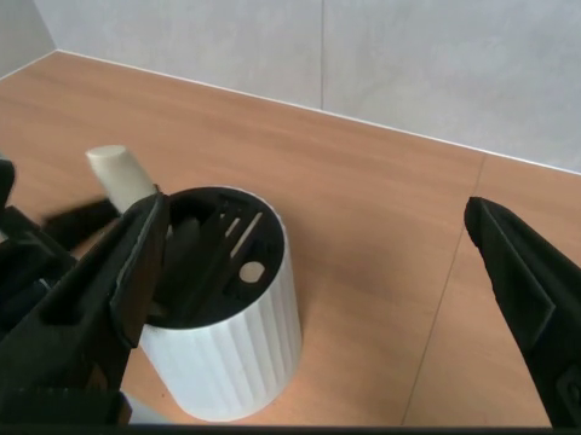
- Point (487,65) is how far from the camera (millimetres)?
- Measured from the camera, point (487,65) is 568 millimetres away.
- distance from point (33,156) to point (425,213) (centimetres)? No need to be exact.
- From point (33,156) to point (425,213) it is 76 centimetres.
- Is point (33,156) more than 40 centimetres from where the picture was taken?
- yep
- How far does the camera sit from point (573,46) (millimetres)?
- The distance between the lens and point (573,46) is 501 millimetres.
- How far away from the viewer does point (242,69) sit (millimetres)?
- The camera sees point (242,69) at a depth of 804 millimetres.
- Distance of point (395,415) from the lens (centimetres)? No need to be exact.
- Point (395,415) lies at roughly 43 centimetres from the camera.
